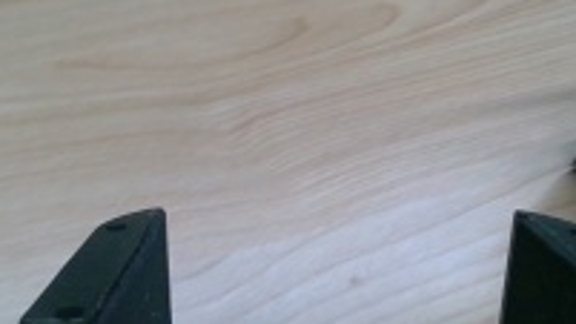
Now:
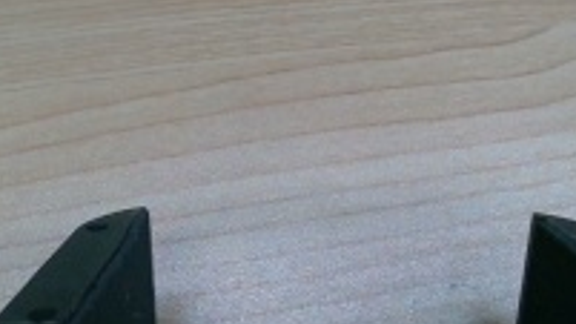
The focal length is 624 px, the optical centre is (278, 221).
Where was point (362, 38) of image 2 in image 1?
hidden
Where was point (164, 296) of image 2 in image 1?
out of view
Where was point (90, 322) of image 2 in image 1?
on the gripper
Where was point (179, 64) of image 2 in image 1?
out of view
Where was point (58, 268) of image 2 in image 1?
on the gripper
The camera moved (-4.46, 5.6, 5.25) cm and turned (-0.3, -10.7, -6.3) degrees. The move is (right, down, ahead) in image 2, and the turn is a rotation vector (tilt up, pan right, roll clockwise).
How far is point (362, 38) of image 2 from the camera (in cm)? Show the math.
Same point in image 1: hidden, so can't triangulate
Estimated depth ≈ 14.4 cm
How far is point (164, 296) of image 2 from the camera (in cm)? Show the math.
Same point in image 1: out of view, so can't triangulate
Estimated depth ≈ 11.4 cm
